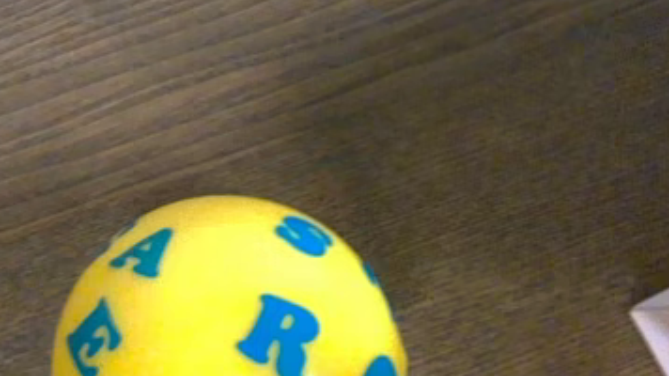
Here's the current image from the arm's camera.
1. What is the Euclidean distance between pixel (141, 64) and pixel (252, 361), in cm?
10.5
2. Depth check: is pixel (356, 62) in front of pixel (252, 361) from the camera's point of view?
No.
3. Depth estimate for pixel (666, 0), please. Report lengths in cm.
17.7
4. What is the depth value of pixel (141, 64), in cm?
16.8
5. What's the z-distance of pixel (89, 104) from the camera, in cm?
16.4
